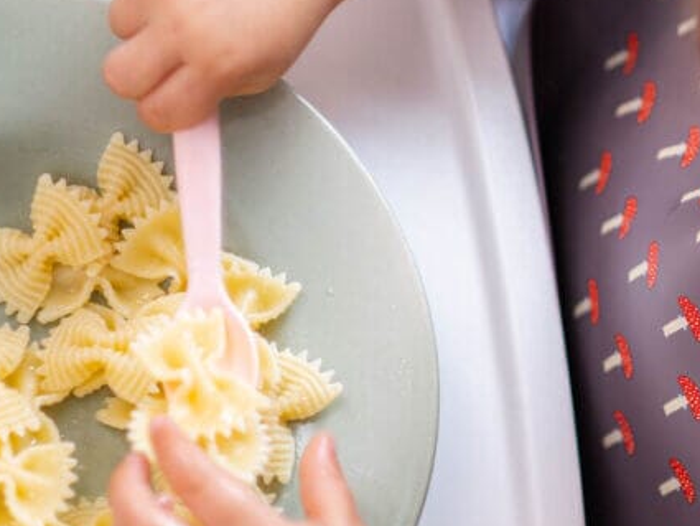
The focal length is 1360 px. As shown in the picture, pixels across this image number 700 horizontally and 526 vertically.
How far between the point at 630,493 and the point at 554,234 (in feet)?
0.59

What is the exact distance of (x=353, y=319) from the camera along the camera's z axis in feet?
2.07

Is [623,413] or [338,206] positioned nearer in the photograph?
[338,206]

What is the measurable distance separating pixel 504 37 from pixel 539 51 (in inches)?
1.3

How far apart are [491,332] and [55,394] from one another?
22 cm

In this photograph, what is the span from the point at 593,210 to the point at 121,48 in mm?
306

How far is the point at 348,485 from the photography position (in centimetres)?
62

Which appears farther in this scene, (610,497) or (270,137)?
(610,497)

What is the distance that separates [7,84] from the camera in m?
0.65

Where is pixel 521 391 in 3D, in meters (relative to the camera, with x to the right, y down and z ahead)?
(0.09, 0.06, 0.68)

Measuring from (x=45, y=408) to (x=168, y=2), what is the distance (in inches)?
7.7

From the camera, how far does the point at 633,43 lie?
2.64 ft

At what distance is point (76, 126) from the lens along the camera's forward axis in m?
0.66

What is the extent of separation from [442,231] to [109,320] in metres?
0.17

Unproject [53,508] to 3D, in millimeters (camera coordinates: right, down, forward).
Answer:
(-132, 110, 620)

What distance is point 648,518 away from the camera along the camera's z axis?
0.75 meters

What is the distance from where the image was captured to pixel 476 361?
27.0 inches

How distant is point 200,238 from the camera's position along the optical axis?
0.62 meters

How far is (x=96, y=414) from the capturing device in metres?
0.64

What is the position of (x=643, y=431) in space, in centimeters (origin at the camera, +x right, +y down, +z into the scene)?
(16, 9, 74)
